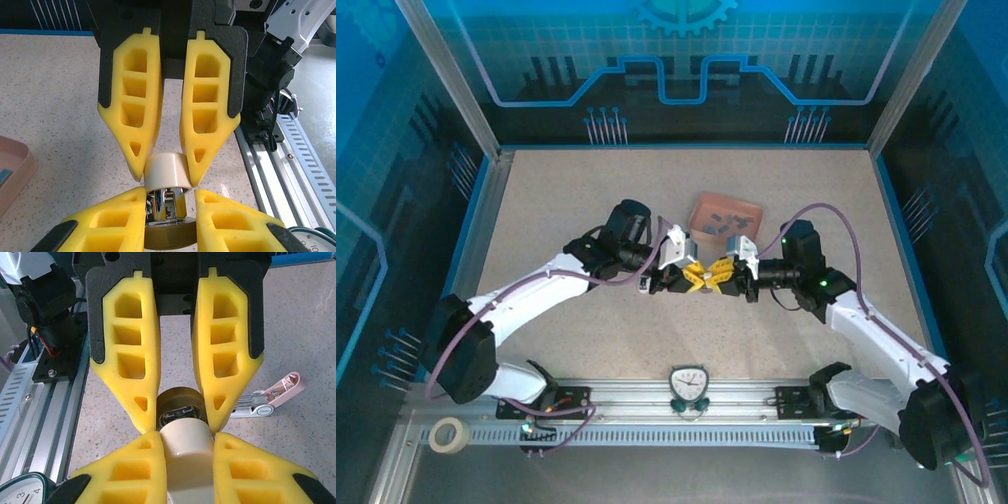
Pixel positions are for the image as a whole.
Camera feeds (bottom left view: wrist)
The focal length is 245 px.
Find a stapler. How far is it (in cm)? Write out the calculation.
Position in the image: (271, 395)
Endpoints: (262, 390), (272, 411)
Size in the image = √((272 - 262)² + (411 - 390)²) = 23 px
True size ≈ 3.1 cm
Distance from the camera = focal length · true size / size in the image = 245 · 3.1 / 23 = 33.0 cm
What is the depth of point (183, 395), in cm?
10.4
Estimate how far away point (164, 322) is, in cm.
51.5
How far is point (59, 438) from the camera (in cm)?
33.3
